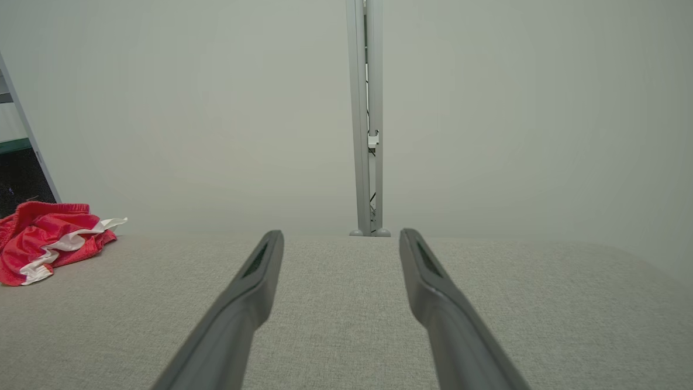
<question>What is the depth value of the spot at pixel (x=107, y=320), in centimetres?</question>
<answer>roughly 29.7 cm</answer>
<question>How far does the spot at pixel (x=514, y=308) lie from the point of view of this shot, in centimetres?</question>
<answer>roughly 29.6 cm</answer>
<question>If I'm looking through this camera, how far away is the spot at pixel (x=257, y=378), in centimetres?</question>
<answer>roughly 22.5 cm</answer>
<question>Looking at this photo, is the spot at pixel (x=397, y=75) or the spot at pixel (x=458, y=235) farther from where the picture was taken?</question>
<answer>the spot at pixel (x=458, y=235)</answer>
<question>quick check: the spot at pixel (x=392, y=82) or the spot at pixel (x=546, y=343) closer to cam?</question>
<answer>the spot at pixel (x=546, y=343)</answer>
<question>how far the spot at pixel (x=514, y=308) from the spot at pixel (x=107, y=320)
Use centimetres.</question>
<answer>roughly 44.2 cm</answer>
<question>What is the true 3D distance from the spot at pixel (x=257, y=378) to the spot at pixel (x=392, y=82), in centimetres?</question>
<answer>roughly 62.1 cm</answer>
